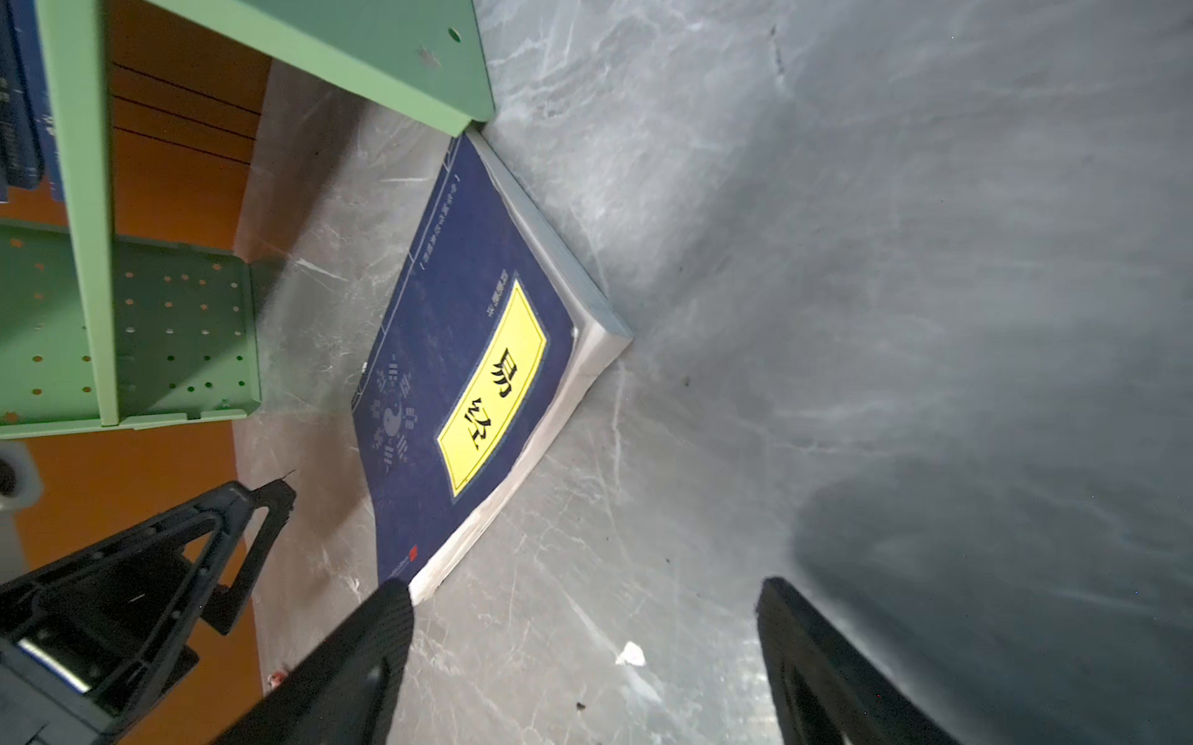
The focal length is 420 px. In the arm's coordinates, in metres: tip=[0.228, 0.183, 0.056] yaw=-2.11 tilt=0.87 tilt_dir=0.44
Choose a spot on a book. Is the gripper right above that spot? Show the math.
Book: at (503, 332)
Spot straight below the gripper: (680, 536)
Error right in the image ≈ -0.070 m
Error up in the image ≈ 0.059 m
Image right, in the arm's axes = (cos(yaw), sin(yaw)) = (cos(-2.11), sin(-2.11)) = (-0.513, -0.858)
Image up, in the arm's axes = (-sin(yaw), cos(yaw)) = (0.858, -0.513)
Move = error right · image right + error up · image up = -0.070 · (-0.513, -0.858) + 0.059 · (0.858, -0.513) = (0.087, 0.030) m
New position = tip + move = (0.228, 0.183) + (0.087, 0.030) = (0.315, 0.213) m
Distance to move = √(0.087² + 0.030²) = 0.092 m
Lined up (within 0.02 m)? 0.092 ≥ 0.02, so no
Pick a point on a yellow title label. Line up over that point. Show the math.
Yellow title label: at (486, 407)
Spot straight below the gripper: (680, 536)
Error right in the image ≈ -0.081 m
Error up in the image ≈ 0.031 m
Image right, in the arm's axes = (cos(yaw), sin(yaw)) = (cos(-2.11), sin(-2.11)) = (-0.513, -0.858)
Image up, in the arm's axes = (-sin(yaw), cos(yaw)) = (0.858, -0.513)
Move = error right · image right + error up · image up = -0.081 · (-0.513, -0.858) + 0.031 · (0.858, -0.513) = (0.068, 0.054) m
New position = tip + move = (0.228, 0.183) + (0.068, 0.054) = (0.296, 0.237) m
Distance to move = √(0.068² + 0.054²) = 0.087 m
Lined up already (within 0.02 m)? 0.087 ≥ 0.02, so no
